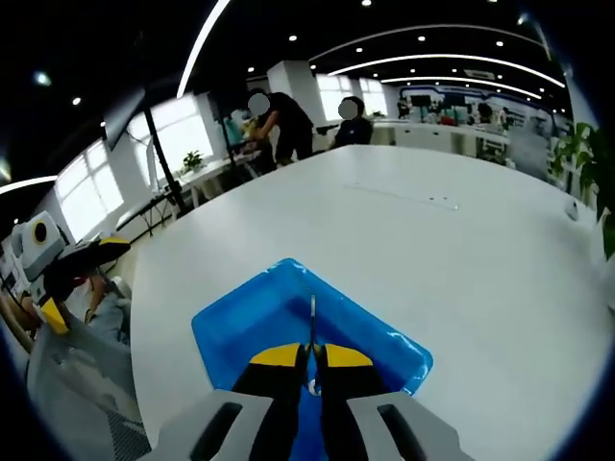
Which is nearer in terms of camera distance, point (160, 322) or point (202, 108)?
point (160, 322)

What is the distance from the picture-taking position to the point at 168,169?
0.733 m

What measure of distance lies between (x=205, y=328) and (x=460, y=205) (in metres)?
0.460

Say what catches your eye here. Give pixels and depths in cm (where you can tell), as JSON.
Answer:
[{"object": "blue container", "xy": [240, 323], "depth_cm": 19.3}, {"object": "tweezers", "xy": [312, 307]}]

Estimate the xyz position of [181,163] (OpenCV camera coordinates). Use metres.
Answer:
(-2.539, -1.627, 3.177)

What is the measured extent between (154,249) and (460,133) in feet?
9.421

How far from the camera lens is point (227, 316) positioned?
0.182 meters

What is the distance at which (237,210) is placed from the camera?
52.8 centimetres

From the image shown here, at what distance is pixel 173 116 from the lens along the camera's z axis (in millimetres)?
2690

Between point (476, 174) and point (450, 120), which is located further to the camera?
point (450, 120)

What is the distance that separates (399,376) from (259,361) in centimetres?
11.2

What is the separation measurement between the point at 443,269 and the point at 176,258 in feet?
1.629

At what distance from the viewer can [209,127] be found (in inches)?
128.18

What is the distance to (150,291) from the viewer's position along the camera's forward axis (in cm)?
30.3

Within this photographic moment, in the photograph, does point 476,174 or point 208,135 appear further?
point 208,135

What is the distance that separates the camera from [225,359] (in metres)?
0.156

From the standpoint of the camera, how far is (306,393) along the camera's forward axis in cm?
13.6

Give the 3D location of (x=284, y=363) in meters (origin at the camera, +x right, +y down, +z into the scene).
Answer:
(-0.011, 0.051, 0.078)
